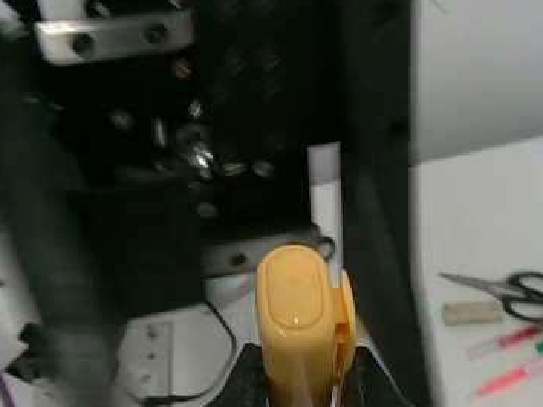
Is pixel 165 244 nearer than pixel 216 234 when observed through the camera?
Yes

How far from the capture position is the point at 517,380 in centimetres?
49.1

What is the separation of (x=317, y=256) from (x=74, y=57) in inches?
3.25

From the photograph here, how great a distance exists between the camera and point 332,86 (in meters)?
0.178

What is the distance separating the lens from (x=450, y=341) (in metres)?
0.535

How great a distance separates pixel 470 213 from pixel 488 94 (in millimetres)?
209

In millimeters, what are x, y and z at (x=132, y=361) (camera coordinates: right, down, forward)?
(-136, 156, 587)

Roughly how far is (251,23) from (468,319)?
1.460 ft

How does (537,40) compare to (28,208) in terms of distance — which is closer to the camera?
(28,208)

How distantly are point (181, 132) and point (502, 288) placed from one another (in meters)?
0.470

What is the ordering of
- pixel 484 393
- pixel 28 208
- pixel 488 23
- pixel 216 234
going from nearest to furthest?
pixel 28 208
pixel 216 234
pixel 484 393
pixel 488 23

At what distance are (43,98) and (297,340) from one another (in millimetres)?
89

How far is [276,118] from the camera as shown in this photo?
17.9cm

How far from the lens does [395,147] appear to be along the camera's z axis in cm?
17.0

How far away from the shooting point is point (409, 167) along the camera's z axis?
0.171 m

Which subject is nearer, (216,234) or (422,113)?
(216,234)

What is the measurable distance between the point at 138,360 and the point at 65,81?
47.4cm

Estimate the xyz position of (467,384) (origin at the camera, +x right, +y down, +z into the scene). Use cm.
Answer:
(17.0, 15.7, 49.9)

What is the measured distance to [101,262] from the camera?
0.525 feet

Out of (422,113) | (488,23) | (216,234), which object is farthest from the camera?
(422,113)

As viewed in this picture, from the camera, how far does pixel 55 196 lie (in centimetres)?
14.8

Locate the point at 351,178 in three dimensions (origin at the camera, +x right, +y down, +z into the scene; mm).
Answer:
(23, -7, 174)

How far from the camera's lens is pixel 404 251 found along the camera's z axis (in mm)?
164
